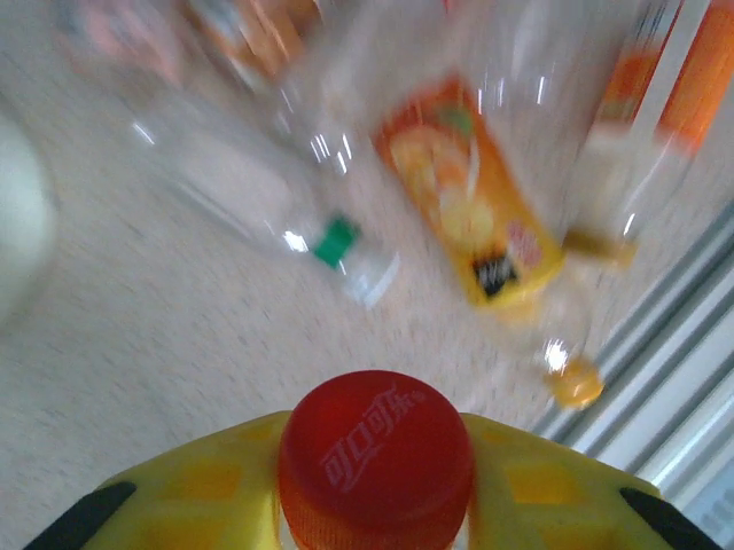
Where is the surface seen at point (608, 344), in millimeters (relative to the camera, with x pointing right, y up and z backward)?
(164, -47, -300)

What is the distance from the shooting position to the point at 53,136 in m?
0.300

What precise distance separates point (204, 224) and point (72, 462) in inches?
7.86

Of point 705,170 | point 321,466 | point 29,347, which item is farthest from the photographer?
point 29,347

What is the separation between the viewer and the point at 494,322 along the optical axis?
301 mm

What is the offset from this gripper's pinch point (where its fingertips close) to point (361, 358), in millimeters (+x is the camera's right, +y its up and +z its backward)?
(-5, -23, -214)

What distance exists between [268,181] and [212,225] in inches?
3.13

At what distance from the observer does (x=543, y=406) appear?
30.5 centimetres

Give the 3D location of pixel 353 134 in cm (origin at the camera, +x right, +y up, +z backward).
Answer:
(-0.9, 9.2, -29.5)

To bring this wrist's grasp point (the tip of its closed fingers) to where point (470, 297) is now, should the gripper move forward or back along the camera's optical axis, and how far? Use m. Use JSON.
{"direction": "forward", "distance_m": 0.164}

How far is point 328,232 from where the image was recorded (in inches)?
10.18

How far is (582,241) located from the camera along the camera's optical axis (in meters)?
0.259

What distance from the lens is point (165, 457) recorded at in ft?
0.231

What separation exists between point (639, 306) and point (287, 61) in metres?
0.275

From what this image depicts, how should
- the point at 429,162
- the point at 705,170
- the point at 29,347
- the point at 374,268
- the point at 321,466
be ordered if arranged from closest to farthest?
the point at 321,466 → the point at 429,162 → the point at 374,268 → the point at 705,170 → the point at 29,347

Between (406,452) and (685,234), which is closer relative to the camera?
(406,452)

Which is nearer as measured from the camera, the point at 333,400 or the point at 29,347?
the point at 333,400

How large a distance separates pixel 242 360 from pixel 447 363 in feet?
0.465

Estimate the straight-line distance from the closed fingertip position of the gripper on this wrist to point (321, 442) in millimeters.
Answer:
23

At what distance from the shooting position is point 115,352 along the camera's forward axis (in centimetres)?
31.2

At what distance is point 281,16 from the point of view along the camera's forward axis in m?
0.243

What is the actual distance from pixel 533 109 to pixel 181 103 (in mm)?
232

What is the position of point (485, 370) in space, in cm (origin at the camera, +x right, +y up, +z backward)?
(8.1, -6.6, -30.5)

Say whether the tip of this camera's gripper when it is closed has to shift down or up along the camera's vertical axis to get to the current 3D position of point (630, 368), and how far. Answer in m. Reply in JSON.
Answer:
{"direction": "down", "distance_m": 0.030}

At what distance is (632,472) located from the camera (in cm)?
30.8

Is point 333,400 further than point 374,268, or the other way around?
point 374,268
